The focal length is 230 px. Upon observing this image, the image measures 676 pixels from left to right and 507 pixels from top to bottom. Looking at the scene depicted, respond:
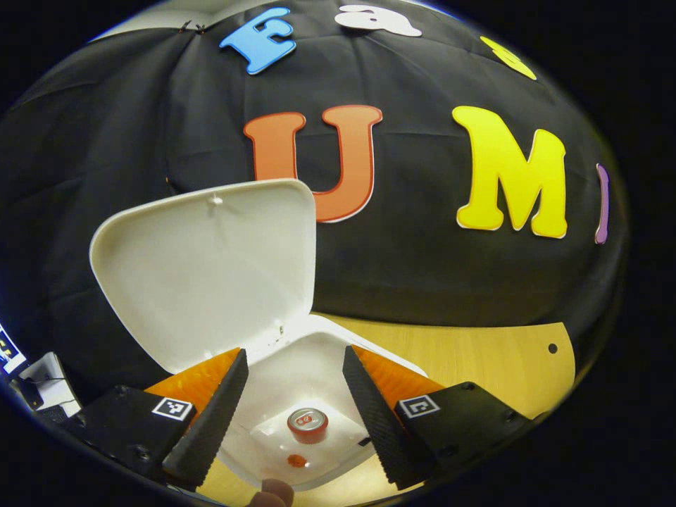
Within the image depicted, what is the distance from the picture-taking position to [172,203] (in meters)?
0.103

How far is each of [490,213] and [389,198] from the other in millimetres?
217

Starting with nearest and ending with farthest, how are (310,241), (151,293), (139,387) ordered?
(151,293) → (310,241) → (139,387)

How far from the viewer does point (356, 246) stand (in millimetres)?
464

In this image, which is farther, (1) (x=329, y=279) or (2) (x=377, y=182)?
(1) (x=329, y=279)

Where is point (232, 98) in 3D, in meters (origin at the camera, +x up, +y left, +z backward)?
(0.453, 0.241, -0.392)

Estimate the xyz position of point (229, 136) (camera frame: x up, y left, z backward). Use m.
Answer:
(0.327, 0.248, -0.430)

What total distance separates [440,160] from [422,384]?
1.375 feet

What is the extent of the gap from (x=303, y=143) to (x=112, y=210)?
529 millimetres

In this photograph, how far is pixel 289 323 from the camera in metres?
0.224

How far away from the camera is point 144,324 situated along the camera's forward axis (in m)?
0.110

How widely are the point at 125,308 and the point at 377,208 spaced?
0.422 metres

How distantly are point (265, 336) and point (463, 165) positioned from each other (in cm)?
46.0

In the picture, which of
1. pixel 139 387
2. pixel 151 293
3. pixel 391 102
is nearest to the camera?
pixel 151 293

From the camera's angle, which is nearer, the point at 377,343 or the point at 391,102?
the point at 391,102

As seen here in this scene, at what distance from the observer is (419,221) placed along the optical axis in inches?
16.47

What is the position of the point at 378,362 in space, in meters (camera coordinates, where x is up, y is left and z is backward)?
(-0.074, -0.027, -0.121)

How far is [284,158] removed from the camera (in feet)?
1.407

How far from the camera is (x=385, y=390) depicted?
0.089 metres

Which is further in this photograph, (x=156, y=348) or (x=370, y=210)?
(x=370, y=210)

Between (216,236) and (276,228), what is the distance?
50 millimetres

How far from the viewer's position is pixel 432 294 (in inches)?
18.56

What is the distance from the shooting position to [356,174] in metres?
0.415
